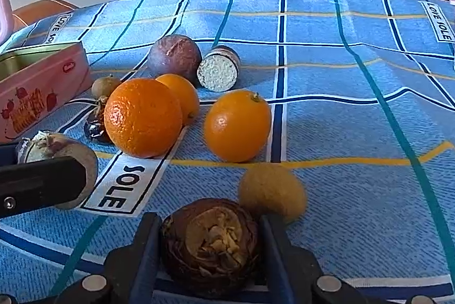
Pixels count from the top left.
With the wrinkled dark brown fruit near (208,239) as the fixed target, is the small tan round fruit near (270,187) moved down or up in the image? Down
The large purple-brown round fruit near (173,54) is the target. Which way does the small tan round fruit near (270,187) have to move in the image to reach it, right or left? Left
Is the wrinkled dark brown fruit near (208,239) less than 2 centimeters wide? No
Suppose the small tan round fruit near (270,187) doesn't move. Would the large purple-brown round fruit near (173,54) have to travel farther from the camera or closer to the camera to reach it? Closer
